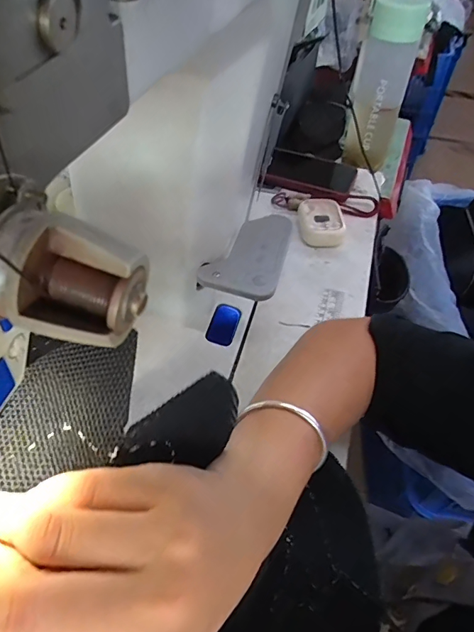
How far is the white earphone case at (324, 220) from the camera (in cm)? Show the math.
Edges: (321, 198), (321, 248)
True size ≈ 6.5 cm
Apparent size = 248 - 198 = 50 px
Focal length ≈ 430 px
Distance from the camera = focal length · true size / apparent size = 430 · 6.5 / 50 = 55.9 cm
